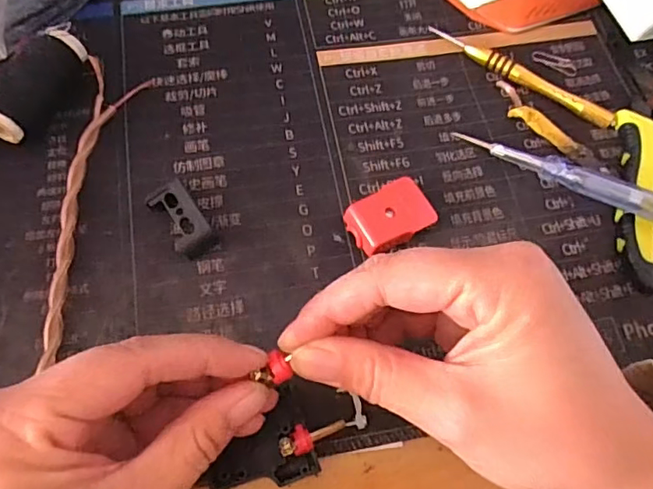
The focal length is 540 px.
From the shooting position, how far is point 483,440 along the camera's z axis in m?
0.168

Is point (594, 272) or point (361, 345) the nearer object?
point (361, 345)

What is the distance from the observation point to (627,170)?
0.283 meters

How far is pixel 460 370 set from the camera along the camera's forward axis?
0.177 m

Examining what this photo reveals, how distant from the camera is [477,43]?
32.5cm

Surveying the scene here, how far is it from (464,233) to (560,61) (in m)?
0.134

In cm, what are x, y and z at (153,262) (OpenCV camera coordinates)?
(-8.5, 0.9, 26.5)

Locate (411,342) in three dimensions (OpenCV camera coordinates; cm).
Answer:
(3.5, 4.1, 22.6)

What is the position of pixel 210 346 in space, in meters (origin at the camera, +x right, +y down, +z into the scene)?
(-0.039, 0.035, 0.184)

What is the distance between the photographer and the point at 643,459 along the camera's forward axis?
0.171 meters

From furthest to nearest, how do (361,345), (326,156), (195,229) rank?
(326,156)
(195,229)
(361,345)

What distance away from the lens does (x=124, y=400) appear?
0.168 m

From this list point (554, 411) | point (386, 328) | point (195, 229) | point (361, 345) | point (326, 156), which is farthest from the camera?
point (326, 156)

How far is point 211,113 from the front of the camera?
0.979 ft

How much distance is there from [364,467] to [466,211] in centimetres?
13.4

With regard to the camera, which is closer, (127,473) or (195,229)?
(127,473)

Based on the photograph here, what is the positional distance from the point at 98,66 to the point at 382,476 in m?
0.251

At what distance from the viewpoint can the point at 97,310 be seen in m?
0.254

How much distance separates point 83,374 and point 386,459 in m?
0.136

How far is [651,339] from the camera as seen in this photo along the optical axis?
26.1 cm

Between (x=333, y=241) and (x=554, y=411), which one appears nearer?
(x=554, y=411)

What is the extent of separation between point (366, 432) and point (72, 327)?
142mm

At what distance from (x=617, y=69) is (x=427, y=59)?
112 mm
